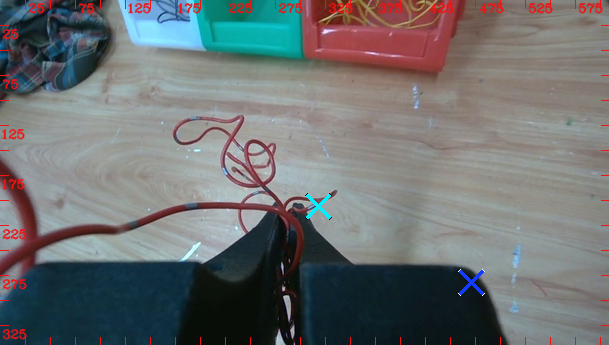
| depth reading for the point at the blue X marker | 1.3 inches |
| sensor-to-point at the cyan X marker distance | 10.2 inches |
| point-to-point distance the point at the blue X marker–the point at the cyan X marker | 8.9 inches |
